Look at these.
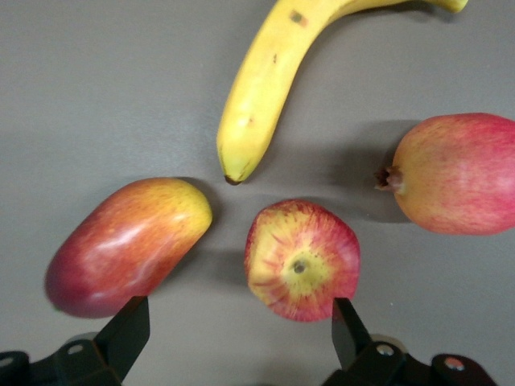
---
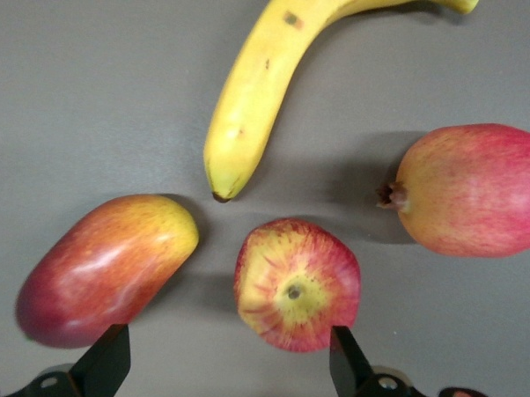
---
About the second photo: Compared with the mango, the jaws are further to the right in the image.
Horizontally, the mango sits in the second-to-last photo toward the left.
